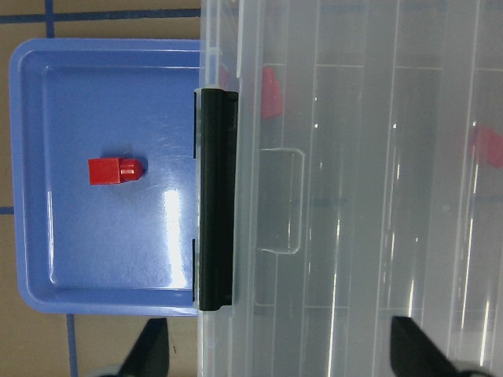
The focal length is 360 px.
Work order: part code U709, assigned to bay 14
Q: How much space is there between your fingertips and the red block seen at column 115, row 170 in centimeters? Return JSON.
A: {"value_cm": 33.5}
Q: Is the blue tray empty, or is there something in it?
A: There is something in it
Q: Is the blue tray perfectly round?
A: No, it has straight sides with rounded corners.
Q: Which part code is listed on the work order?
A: U709
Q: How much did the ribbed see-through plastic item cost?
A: The photo can't show what it cost.
